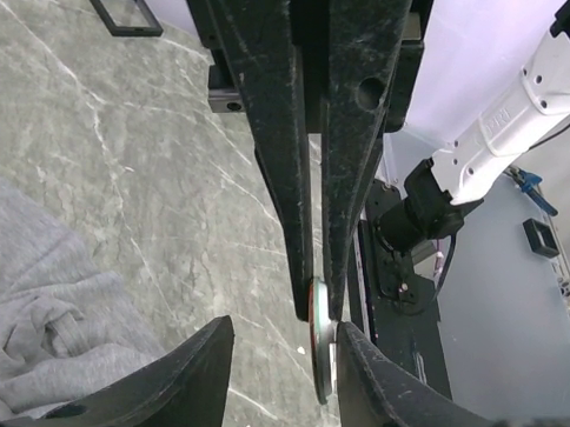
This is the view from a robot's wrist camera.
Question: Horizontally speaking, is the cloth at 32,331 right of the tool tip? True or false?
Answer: False.

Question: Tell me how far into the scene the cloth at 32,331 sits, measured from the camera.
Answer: Somewhere near 0.307 metres.

